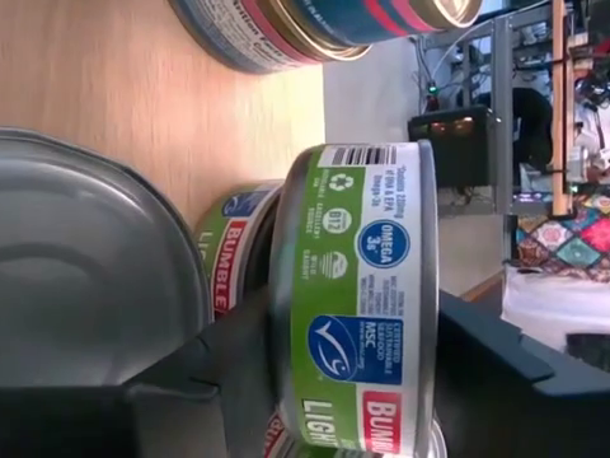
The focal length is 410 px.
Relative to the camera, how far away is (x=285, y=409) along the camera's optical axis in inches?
3.56

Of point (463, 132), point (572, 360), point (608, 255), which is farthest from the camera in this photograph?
point (608, 255)

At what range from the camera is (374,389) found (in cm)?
8.1

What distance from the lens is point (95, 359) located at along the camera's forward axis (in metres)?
0.12

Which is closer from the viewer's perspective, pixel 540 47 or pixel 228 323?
pixel 228 323

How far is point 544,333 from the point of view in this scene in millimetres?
3908

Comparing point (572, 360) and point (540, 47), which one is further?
point (540, 47)

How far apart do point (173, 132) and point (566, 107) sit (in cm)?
280.2

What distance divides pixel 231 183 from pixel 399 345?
10.6cm

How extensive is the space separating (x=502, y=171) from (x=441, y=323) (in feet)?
8.81

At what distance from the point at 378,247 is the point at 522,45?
10.296 feet

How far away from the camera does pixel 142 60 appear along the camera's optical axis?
0.14 meters

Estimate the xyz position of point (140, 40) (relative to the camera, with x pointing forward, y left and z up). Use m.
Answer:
(0.134, 0.053, 0.061)

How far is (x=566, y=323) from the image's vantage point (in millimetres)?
3868

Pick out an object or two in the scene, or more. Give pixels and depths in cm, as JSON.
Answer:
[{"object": "silver lid", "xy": [27, 269], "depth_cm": 10.3}, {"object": "green-labelled can", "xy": [362, 256], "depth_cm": 8.2}]

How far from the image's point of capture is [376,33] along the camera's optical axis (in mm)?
128

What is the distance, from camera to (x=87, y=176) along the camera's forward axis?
0.367 ft

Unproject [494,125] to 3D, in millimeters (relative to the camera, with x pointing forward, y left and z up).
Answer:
(2426, -1134, 618)
